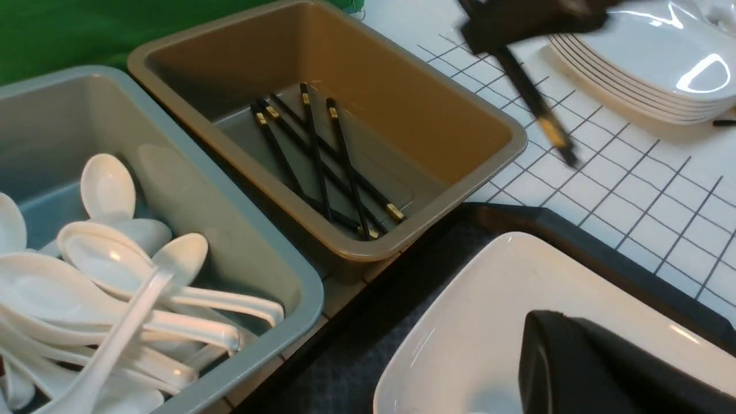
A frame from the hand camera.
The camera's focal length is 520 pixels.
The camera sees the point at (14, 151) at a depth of 0.412 m.
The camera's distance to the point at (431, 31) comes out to 0.724 m.
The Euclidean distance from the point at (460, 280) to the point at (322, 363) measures 0.130 m.
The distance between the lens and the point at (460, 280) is 0.423 m.
